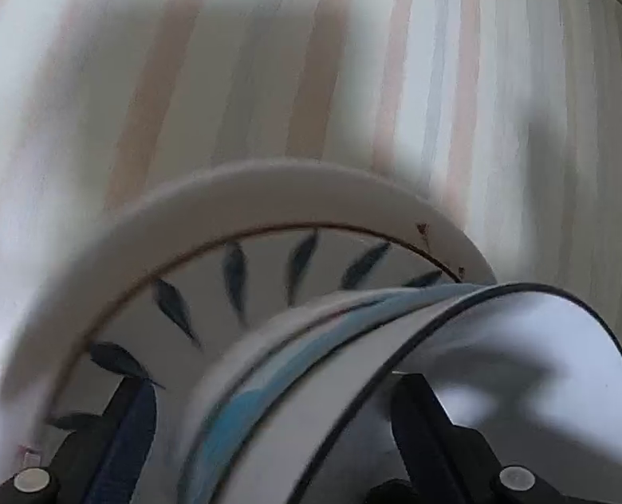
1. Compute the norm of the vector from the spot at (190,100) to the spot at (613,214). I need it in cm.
28.5 cm
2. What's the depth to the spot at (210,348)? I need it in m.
0.148 m
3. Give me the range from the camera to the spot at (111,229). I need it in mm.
138 mm
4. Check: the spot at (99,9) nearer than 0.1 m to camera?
No
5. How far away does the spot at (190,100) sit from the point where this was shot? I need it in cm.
17.8 cm
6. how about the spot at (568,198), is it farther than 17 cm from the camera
Yes
